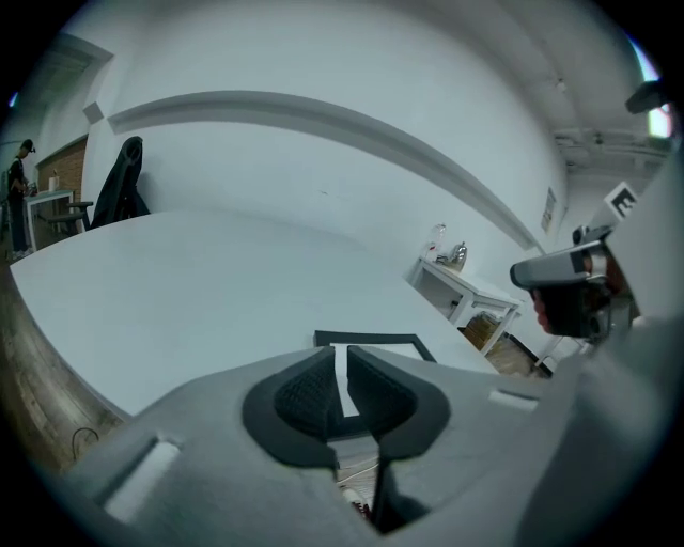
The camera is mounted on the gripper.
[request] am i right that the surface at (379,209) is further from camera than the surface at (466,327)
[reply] no
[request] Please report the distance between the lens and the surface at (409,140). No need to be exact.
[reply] 80 centimeters
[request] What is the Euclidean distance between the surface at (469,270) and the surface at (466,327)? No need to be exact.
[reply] 84 centimeters
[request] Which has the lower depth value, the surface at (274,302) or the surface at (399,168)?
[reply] the surface at (274,302)
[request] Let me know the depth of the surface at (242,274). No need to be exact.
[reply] 27 centimeters
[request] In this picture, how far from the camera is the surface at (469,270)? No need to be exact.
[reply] 137 centimeters
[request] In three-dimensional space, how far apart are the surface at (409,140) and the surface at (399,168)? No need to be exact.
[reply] 20 centimeters
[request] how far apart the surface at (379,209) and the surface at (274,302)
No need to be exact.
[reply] 100 centimeters
